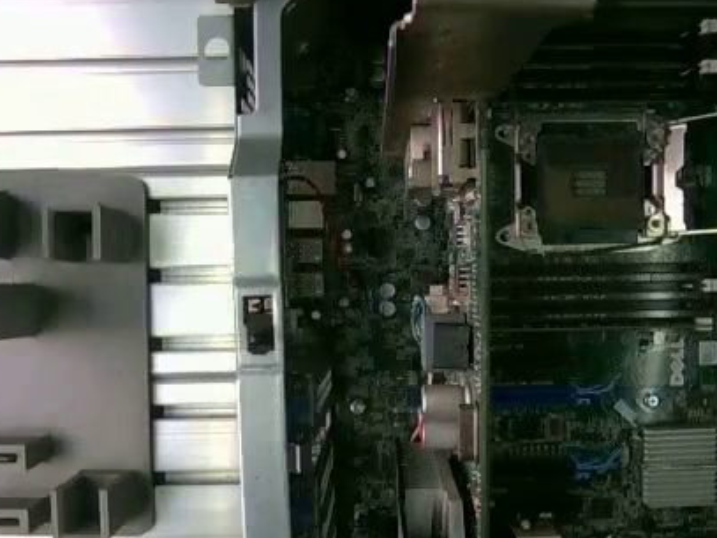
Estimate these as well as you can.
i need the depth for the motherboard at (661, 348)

37.6 cm

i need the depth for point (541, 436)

37.8 cm

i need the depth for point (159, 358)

40.7 cm

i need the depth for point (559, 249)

37.9 cm

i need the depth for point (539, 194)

37.9 cm

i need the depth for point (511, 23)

9.8 cm

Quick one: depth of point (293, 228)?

35.9 cm

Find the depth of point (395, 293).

38.2 cm

